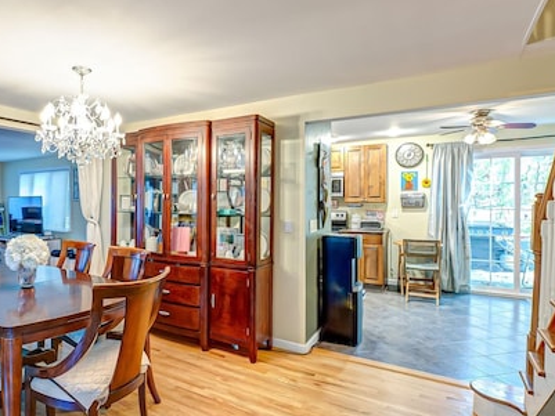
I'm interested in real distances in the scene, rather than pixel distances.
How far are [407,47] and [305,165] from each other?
125 centimetres

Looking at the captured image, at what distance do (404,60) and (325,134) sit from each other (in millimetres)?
1283

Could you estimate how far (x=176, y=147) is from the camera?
3527mm

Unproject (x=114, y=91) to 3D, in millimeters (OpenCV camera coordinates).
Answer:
(-1448, -1026, 3053)

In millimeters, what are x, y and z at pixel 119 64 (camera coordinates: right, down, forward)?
(-1118, -1014, 2447)

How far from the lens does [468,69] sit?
295 centimetres

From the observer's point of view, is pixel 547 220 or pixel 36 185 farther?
pixel 36 185

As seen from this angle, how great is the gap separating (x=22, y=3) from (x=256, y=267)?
96.5 inches

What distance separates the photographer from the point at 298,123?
11.4 feet

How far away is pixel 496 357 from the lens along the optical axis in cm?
369

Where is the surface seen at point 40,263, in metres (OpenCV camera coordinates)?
(-1.52, 0.36, 2.12)

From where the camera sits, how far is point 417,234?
20.6ft

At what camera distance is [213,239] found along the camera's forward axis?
333 cm

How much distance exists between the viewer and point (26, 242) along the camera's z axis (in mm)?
2090

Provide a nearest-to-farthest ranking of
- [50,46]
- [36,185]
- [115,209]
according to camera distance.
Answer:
1. [50,46]
2. [115,209]
3. [36,185]

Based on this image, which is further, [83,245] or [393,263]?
[393,263]

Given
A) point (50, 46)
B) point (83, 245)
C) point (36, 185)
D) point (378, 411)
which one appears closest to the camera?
point (50, 46)

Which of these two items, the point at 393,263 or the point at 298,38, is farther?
the point at 393,263

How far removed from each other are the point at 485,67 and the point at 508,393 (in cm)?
217

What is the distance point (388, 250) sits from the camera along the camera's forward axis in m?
6.35

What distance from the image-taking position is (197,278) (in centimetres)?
332

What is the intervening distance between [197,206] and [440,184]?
161 inches

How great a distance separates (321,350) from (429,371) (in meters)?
0.87
